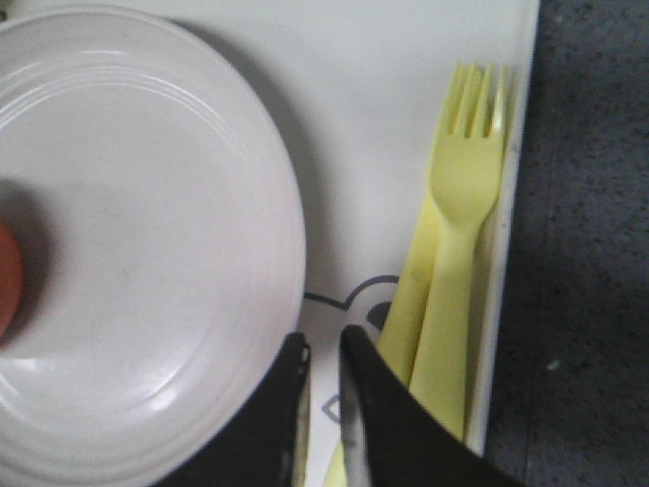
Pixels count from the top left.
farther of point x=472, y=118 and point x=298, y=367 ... point x=472, y=118
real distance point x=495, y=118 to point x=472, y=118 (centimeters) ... 0.8
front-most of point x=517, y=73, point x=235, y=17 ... point x=517, y=73
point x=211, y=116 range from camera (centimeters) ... 20.6
